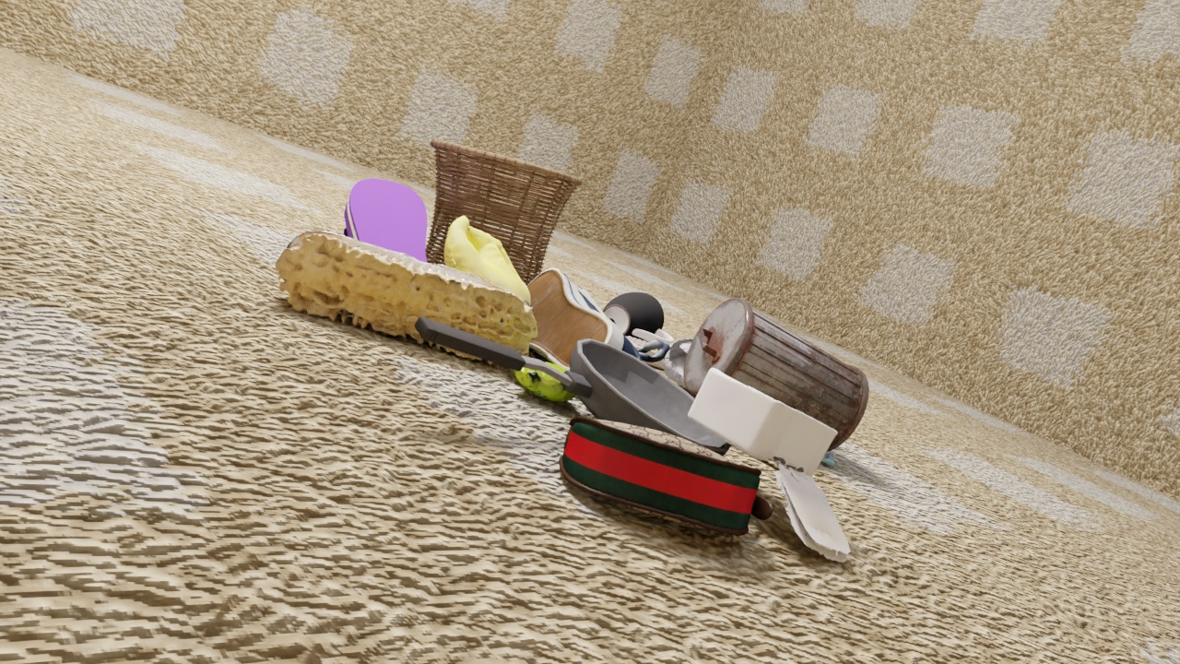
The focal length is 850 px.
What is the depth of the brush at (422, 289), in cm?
87.1
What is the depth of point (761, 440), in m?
0.700
